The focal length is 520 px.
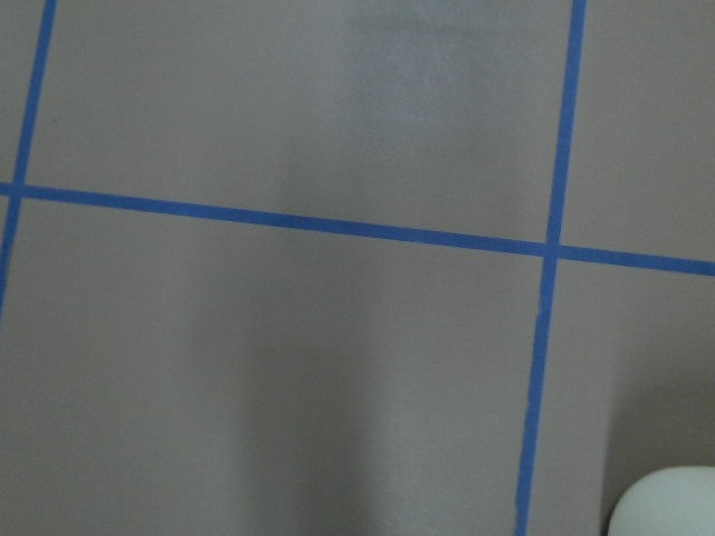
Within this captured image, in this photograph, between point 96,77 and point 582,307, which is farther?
point 96,77

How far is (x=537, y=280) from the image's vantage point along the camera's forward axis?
1.208 feet

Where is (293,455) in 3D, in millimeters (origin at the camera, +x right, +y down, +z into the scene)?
(-47, 135, 370)

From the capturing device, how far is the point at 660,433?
14.07 inches

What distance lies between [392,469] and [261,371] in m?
0.12

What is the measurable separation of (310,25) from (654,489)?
1.321 feet

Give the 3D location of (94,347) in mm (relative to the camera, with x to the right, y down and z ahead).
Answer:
(-196, 60, 383)

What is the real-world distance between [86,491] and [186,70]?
321mm

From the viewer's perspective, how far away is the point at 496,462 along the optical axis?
1.189ft

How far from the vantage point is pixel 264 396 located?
0.37 meters

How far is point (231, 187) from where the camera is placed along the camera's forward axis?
0.38m

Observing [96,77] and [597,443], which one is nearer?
[597,443]

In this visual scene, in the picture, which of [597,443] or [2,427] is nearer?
[597,443]

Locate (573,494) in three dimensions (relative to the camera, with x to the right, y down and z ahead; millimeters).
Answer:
(149, 158, 358)

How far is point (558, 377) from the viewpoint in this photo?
0.36 metres

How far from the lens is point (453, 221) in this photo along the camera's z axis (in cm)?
37.4

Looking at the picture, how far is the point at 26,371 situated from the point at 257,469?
18.9 cm

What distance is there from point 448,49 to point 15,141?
0.34 m

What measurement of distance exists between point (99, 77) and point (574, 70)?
356 mm

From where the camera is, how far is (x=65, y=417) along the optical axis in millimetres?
381

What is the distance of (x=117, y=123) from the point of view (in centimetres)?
39.2
